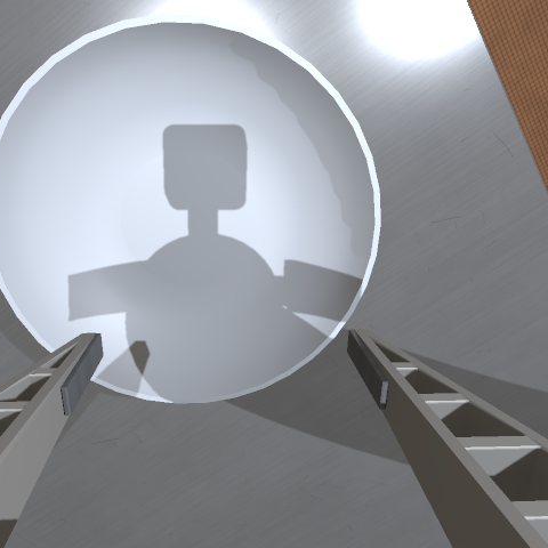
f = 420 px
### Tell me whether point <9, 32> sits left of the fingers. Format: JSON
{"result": true}

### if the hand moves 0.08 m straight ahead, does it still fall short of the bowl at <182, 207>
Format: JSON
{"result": true}

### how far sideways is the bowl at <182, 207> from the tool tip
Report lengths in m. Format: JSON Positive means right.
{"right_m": -0.024}

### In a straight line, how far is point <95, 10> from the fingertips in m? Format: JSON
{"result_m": 0.182}

